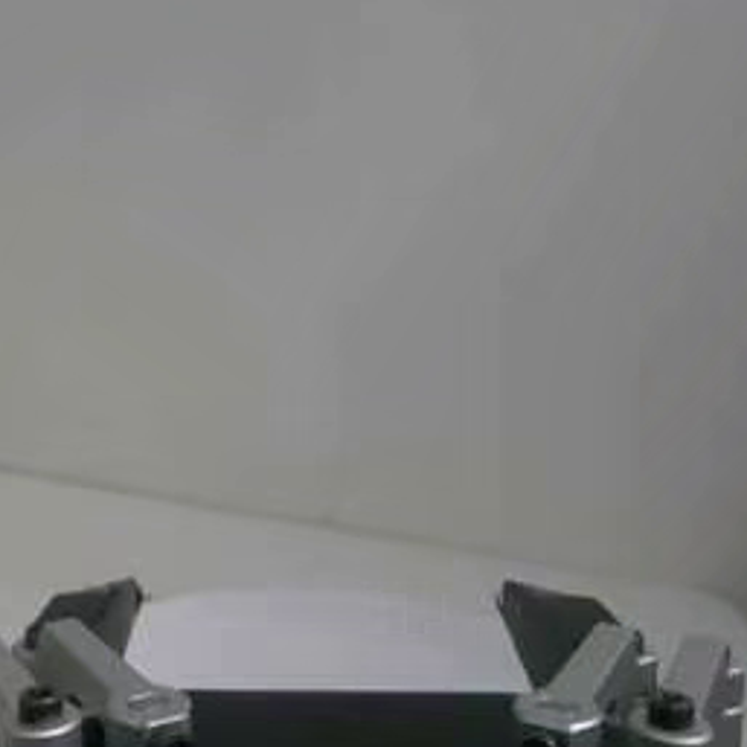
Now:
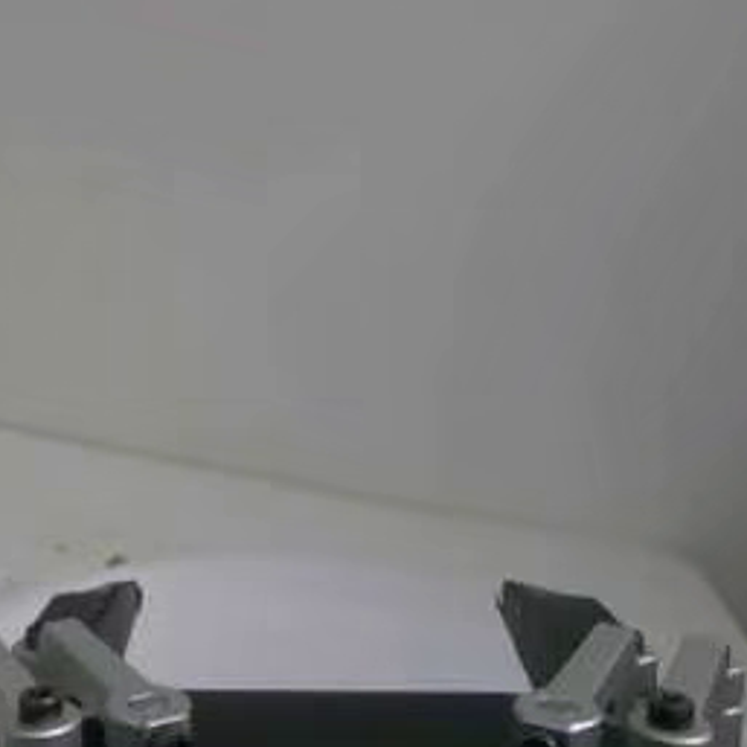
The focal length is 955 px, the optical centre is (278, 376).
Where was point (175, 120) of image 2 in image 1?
[197, 161]
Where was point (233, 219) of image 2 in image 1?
[255, 257]
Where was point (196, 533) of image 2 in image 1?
[222, 569]
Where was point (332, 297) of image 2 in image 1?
[355, 333]
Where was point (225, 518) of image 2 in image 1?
[251, 555]
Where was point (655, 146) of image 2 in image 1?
[673, 176]
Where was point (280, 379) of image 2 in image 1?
[304, 415]
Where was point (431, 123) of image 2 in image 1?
[450, 158]
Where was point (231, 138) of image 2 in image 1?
[251, 177]
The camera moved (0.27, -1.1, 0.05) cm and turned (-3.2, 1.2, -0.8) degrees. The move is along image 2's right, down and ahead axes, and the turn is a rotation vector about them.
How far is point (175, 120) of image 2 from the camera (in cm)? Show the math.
Match in image 1: (197, 161)
Lens distortion: small
With the camera's turn undone = (197, 161) rotated by (3.2, -1.2, 0.8) degrees = (179, 102)
Disparity in y = 102 - 120 = -18 px
Pixels from centre = 102 - 376 = -274 px
Depth = (focal length * move down - pixels from centre * move ahead) / disparity = (955 * (-1.1) - (-274) * 0.05) / (-18) = (-1050.5 - (-13.7)) / (-18) = -1036.8 / (-18) = 57.6 cm
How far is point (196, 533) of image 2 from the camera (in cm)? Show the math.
Match in image 1: (222, 569)
Lens distortion: small
With the camera's turn undone = (222, 569) rotated by (3.2, -1.2, 0.8) degrees = (200, 513)
Disparity in y = 513 - 533 = -20 px
Pixels from centre = 513 - 376 = 137 px
Depth = (focal length * move down - pixels from centre * move ahead) / disparity = (955 * (-1.1) - 137 * 0.05) / (-20) = (-1050.5 - 6.85) / (-20) = -1057.35 / (-20) = 52.9 cm
